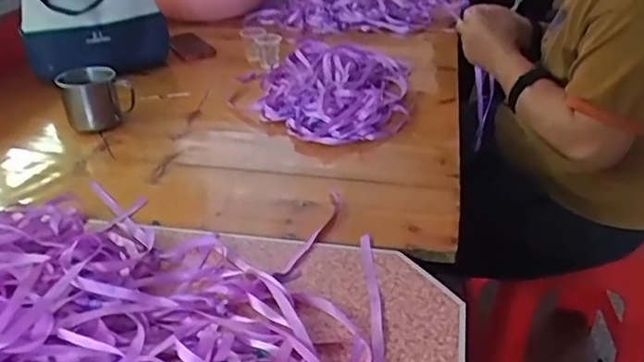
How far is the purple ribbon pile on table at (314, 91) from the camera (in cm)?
96.3
